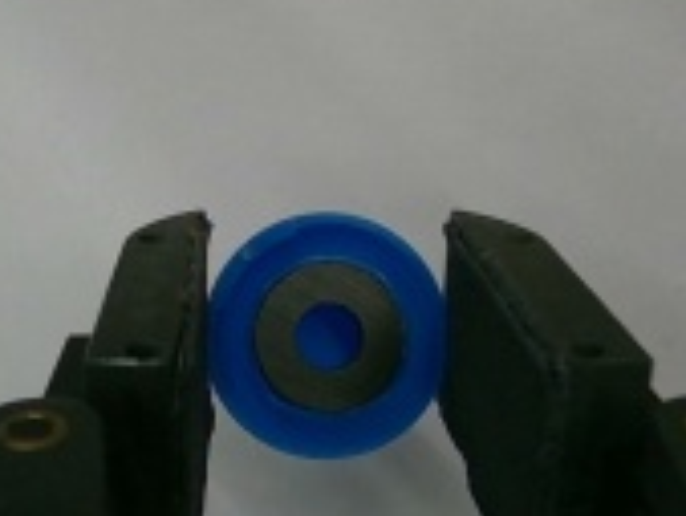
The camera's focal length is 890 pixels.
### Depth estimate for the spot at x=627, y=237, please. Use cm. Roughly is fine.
14

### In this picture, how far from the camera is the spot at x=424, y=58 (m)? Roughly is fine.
0.15

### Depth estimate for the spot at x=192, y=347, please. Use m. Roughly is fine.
0.08

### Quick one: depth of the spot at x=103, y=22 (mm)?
156

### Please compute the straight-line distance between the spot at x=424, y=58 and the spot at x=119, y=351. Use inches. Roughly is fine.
4

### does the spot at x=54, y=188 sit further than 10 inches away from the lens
no

